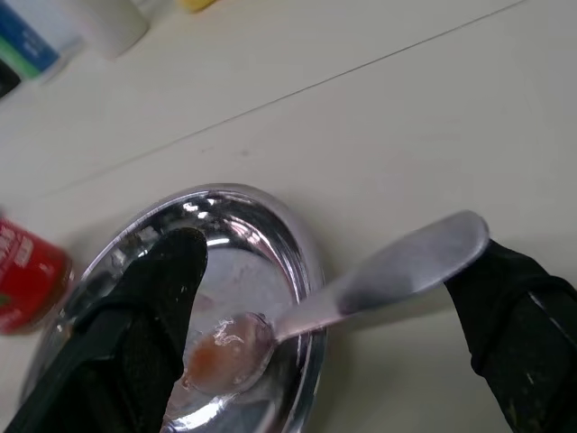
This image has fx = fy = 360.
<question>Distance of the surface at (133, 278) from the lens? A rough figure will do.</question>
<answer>That's 0.07 m.</answer>
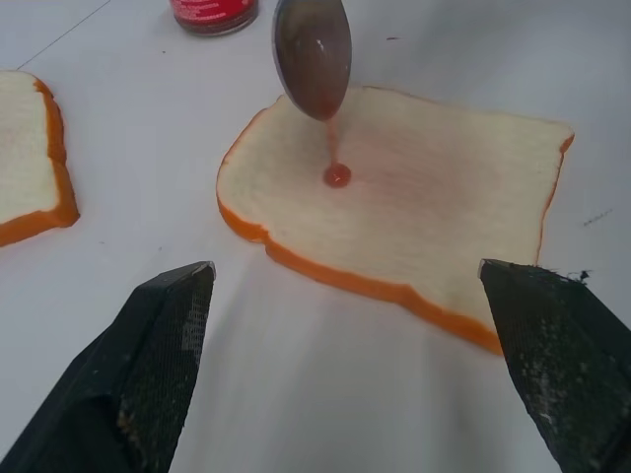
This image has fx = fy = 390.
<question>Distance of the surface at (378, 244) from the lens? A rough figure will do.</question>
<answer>That's 0.14 m.</answer>
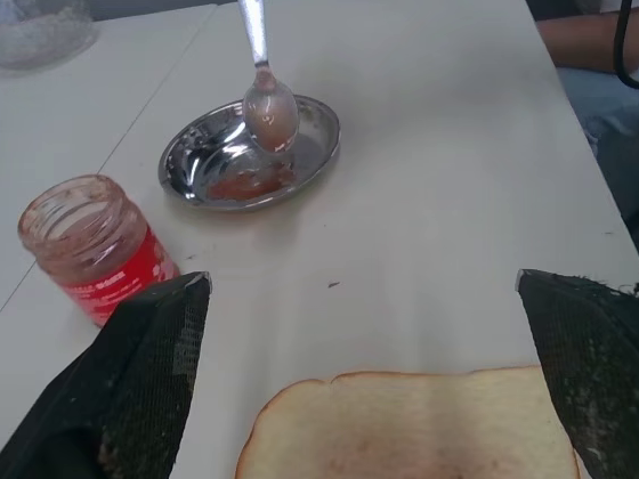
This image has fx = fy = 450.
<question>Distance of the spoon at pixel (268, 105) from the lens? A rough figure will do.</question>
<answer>That's 0.28 m.</answer>
